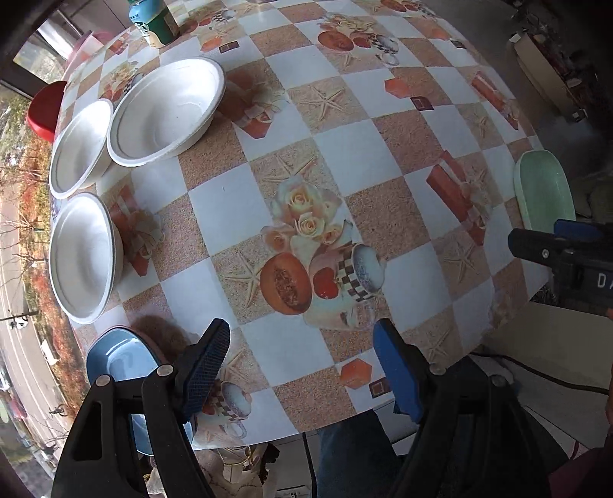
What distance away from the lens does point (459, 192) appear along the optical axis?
0.19 metres

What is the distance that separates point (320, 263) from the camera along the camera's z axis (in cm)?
19.4

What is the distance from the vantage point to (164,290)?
0.20 metres

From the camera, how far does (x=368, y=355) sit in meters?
0.19

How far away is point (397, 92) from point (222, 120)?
0.19 m

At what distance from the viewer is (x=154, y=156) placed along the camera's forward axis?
0.16m

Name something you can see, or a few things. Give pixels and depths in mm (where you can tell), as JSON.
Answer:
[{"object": "red plastic stool", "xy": [46, 111]}, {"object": "blue square plastic plate", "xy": [114, 362], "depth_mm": 184}]

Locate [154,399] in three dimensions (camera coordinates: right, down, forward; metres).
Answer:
(-0.046, 0.043, 0.054)

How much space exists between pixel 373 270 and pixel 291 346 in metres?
0.10

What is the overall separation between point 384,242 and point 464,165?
134mm

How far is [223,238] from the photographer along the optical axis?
0.19 m

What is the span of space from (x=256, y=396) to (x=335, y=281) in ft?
0.43

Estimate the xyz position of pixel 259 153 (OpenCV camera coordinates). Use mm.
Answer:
(-38, -97, 194)

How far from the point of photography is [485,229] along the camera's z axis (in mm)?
191

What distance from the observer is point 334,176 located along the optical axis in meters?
0.19
